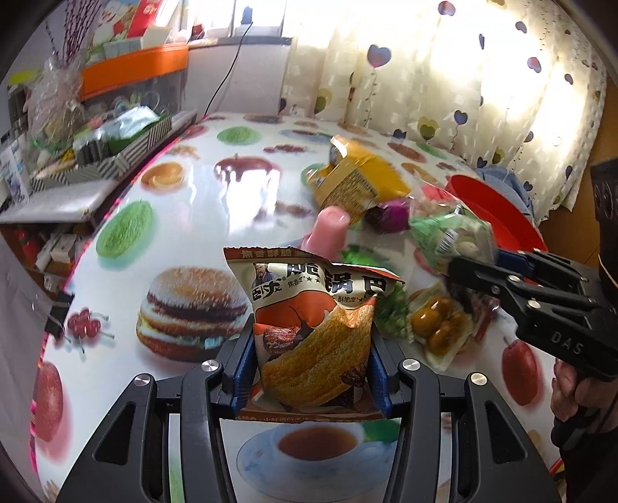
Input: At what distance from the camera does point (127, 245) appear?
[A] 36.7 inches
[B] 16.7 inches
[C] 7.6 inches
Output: [C]
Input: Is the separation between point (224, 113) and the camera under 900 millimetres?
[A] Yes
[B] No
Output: [A]
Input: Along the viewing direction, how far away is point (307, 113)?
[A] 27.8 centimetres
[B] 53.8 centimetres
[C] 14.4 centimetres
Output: [B]
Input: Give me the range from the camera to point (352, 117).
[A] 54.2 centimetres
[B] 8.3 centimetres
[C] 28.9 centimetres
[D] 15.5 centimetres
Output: [A]
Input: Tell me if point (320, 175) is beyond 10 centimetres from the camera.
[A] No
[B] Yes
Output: [B]
